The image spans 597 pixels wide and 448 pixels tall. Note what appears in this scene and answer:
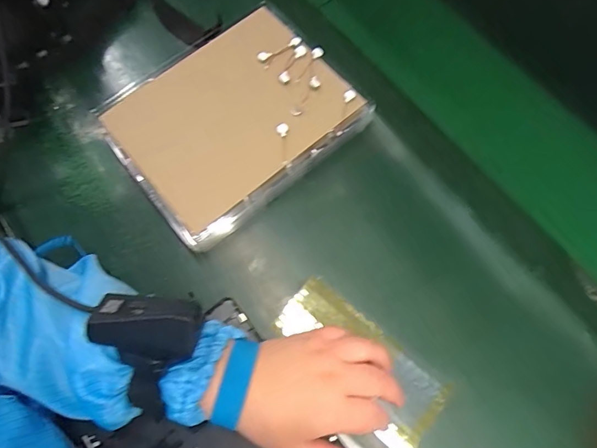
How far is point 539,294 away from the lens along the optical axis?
362mm

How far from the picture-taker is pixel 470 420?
33.5cm

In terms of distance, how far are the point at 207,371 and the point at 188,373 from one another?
0.012m

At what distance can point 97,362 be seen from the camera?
273mm

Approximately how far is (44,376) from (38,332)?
0.030 metres

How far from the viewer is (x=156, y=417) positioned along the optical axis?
0.332 meters

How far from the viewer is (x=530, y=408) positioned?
330mm

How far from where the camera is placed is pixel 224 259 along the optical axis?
15.05 inches

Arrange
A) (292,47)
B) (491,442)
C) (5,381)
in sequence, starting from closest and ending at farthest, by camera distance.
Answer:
(5,381) < (491,442) < (292,47)

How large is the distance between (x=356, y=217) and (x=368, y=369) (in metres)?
0.144

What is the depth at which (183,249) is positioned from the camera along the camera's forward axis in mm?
380

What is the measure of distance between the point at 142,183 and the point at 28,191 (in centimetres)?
12.4

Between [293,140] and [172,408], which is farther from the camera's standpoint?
[293,140]

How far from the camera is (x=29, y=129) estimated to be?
0.426 m

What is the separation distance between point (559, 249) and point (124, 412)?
1.271ft

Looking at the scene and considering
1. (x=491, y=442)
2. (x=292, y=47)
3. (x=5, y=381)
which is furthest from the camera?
(x=292, y=47)

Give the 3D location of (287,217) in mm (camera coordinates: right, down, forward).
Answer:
(-11, -7, 396)

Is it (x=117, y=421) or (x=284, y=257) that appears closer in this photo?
(x=117, y=421)

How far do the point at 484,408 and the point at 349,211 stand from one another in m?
0.199

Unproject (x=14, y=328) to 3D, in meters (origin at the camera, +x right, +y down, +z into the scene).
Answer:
(-0.193, 0.071, 0.282)

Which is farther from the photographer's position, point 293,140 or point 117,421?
point 293,140

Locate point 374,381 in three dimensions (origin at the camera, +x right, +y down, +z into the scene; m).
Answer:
(0.056, 0.116, 0.308)

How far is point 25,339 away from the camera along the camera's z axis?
0.926 feet
